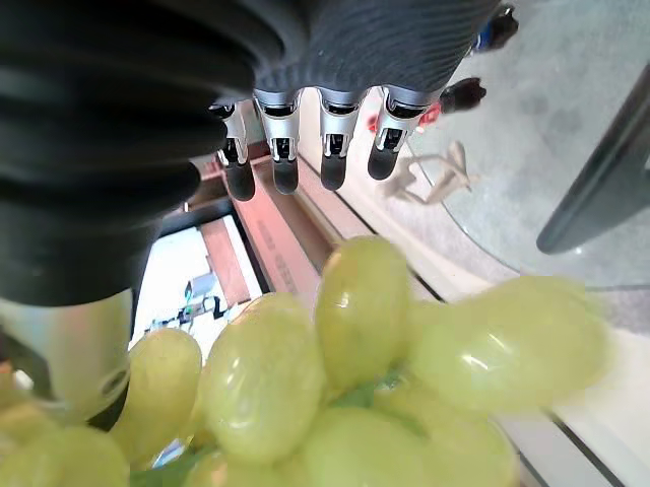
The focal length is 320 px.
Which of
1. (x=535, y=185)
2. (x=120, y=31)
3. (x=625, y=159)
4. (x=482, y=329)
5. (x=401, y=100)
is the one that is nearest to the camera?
(x=120, y=31)

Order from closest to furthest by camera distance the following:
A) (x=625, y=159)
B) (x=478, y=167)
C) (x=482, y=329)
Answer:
1. (x=482, y=329)
2. (x=625, y=159)
3. (x=478, y=167)

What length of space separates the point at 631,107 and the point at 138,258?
0.589m

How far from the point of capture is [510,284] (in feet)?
0.230

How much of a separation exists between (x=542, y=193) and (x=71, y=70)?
69.2 centimetres

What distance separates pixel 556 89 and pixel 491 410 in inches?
24.07

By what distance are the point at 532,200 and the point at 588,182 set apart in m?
0.103

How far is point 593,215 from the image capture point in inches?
19.92

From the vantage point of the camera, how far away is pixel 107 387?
5.4 centimetres

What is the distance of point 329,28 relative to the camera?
0.063 metres

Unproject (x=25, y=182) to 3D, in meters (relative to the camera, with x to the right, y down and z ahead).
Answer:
(-0.036, -0.010, 0.040)

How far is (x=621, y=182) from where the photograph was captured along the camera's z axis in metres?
0.449

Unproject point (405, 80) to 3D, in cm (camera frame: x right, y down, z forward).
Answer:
(3.0, -5.7, 10.1)

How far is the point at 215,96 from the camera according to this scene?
0.054 metres

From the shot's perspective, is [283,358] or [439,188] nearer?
[283,358]

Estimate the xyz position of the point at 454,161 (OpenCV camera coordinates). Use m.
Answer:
(0.310, -0.219, 0.694)

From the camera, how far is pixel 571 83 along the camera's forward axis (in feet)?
1.475

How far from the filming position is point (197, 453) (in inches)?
2.01

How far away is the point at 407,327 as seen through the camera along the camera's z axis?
0.053 metres

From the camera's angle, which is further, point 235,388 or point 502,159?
point 502,159

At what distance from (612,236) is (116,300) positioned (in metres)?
0.671

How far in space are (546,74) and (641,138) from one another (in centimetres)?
15.8

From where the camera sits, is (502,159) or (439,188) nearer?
(502,159)
